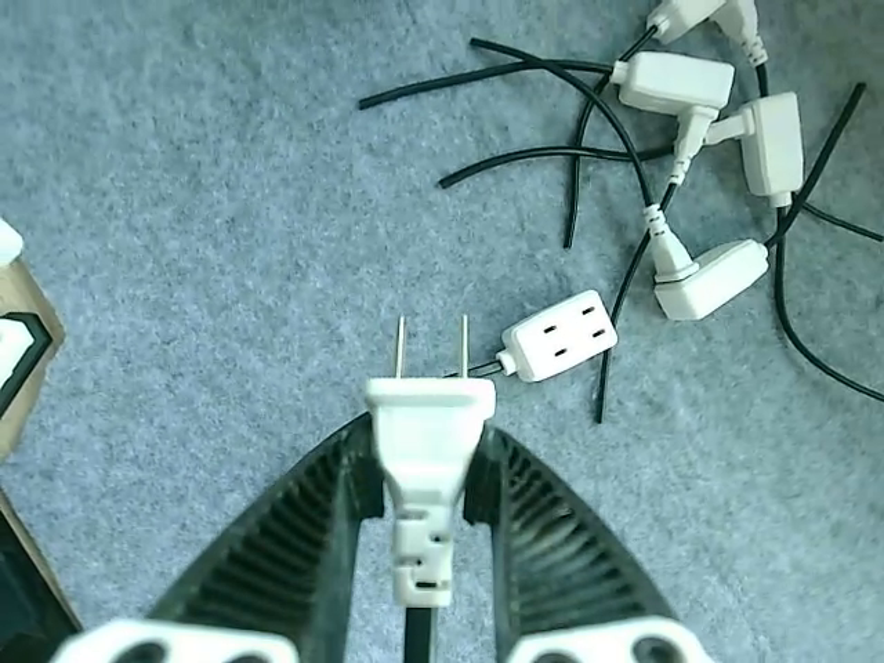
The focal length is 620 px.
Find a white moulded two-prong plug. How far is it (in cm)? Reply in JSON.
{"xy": [428, 404], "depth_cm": 12.1}
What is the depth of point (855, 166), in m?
0.359
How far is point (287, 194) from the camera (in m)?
0.284
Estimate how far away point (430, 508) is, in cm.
11.6
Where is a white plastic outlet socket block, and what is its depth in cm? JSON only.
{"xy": [558, 337], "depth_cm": 28.7}
